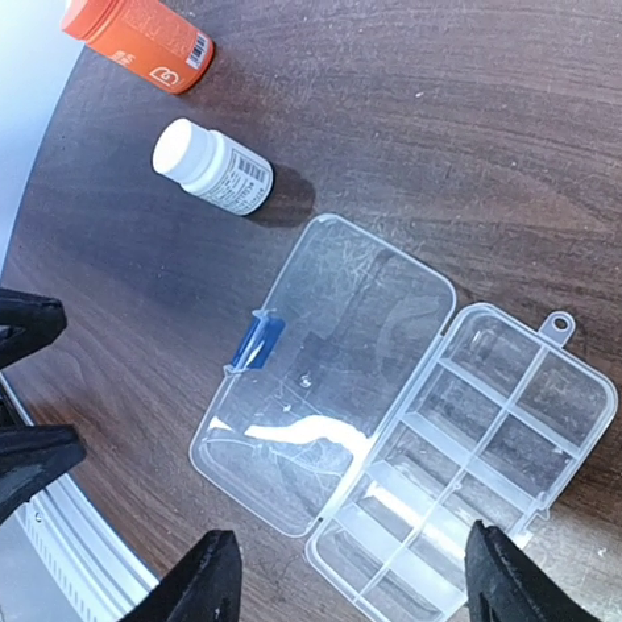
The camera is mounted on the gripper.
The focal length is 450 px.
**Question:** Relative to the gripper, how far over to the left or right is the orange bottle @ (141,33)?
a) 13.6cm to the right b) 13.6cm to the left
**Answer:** b

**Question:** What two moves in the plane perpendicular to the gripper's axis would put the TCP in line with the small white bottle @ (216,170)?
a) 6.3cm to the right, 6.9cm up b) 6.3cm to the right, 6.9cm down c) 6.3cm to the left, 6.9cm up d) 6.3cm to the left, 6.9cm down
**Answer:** c

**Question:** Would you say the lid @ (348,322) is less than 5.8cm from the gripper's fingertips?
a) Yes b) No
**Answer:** b

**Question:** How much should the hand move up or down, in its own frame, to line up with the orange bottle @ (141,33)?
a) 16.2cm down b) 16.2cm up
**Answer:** b

